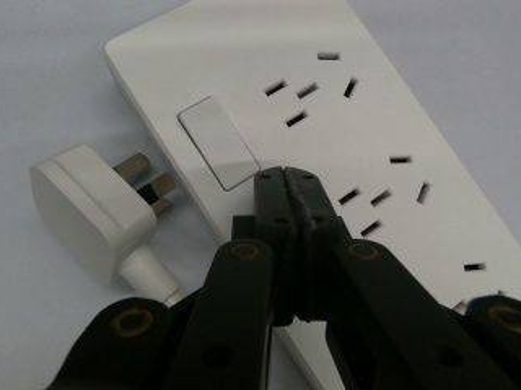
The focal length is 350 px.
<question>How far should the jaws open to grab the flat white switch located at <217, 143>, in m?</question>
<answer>0.014</answer>
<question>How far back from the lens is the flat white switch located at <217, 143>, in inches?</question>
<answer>4.5</answer>
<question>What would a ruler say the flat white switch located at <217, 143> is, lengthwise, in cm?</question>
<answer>3.0</answer>
